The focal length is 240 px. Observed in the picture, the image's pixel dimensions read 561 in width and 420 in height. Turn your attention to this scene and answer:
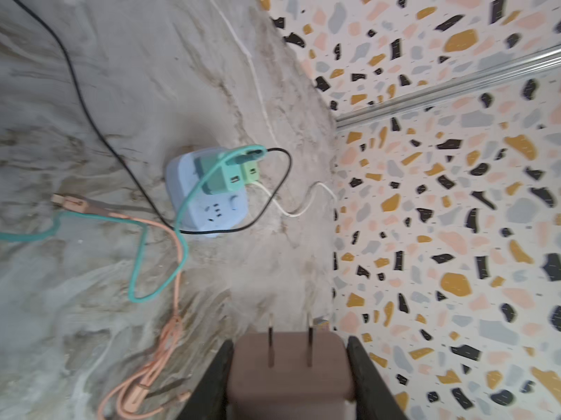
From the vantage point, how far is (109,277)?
0.722 ft

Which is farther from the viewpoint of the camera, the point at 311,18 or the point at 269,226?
the point at 311,18

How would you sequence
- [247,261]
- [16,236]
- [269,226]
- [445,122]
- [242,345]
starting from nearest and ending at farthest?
[242,345]
[16,236]
[247,261]
[269,226]
[445,122]

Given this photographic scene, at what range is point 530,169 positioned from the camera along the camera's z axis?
1.832ft

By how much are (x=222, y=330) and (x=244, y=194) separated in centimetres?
18.0

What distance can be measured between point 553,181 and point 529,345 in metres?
0.35

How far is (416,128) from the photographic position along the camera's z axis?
0.70m

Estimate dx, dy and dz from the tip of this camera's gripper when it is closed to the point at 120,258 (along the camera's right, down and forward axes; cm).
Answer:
(-15.6, -1.0, 13.5)

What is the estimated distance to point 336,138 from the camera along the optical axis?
0.77 metres

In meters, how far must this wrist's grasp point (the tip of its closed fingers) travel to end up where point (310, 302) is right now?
0.48

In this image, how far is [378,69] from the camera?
62.7 cm

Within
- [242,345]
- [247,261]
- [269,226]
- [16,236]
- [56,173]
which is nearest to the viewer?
[242,345]

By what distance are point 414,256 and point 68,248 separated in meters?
0.71

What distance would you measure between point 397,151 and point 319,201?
0.30m

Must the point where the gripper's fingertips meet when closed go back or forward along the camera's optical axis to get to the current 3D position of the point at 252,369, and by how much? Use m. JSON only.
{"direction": "back", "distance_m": 0.019}

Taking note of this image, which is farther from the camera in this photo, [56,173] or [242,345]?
[56,173]

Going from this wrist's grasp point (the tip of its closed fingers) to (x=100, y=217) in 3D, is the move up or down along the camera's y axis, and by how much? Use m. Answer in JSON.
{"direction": "up", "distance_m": 0.047}

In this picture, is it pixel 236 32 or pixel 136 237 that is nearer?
pixel 136 237

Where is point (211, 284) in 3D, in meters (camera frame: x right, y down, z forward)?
(-0.091, 0.094, 0.315)

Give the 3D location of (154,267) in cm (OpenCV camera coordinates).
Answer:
(-13.6, 5.9, 25.5)

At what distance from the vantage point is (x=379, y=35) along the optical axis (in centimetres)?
54.0

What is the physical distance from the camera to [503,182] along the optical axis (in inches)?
22.81

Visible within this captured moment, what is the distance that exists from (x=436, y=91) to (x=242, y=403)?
833 mm

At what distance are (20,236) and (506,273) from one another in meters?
0.82

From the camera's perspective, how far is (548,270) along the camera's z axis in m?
0.51

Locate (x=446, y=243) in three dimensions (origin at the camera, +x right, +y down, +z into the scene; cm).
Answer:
(44.0, 8.4, 61.3)

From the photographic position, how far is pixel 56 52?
0.20 metres
